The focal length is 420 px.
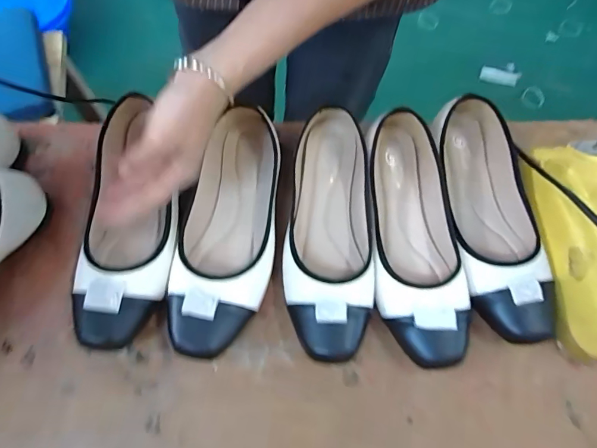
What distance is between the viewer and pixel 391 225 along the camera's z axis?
420 mm

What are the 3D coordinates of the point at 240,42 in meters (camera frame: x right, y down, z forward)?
(-0.042, -0.132, 0.301)

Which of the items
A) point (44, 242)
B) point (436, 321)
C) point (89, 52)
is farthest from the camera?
point (89, 52)

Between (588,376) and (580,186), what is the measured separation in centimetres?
17.4

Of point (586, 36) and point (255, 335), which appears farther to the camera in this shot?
point (586, 36)

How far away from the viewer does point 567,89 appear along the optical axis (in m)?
1.521

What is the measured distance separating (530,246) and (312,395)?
0.241 metres

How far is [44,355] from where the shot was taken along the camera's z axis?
375 mm

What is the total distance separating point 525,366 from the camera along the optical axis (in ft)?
1.244

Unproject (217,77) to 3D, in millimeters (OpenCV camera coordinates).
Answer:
(-58, -105, 299)

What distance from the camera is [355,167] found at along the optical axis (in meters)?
0.429

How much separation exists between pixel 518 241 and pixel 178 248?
318 millimetres

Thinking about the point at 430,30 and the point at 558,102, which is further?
the point at 430,30

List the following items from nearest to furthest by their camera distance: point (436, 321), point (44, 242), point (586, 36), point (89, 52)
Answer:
point (436, 321) → point (44, 242) → point (89, 52) → point (586, 36)

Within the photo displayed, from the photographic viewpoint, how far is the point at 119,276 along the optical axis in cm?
36.1

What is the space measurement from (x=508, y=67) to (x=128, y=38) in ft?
4.335

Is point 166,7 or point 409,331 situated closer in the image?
point 409,331

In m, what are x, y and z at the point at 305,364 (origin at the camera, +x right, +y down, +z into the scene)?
(0.006, 0.128, 0.377)

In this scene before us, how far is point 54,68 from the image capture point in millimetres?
740

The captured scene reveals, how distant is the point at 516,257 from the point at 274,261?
227mm

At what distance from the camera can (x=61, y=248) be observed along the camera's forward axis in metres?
0.417

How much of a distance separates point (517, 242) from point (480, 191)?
65 millimetres

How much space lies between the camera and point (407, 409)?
36.4 centimetres
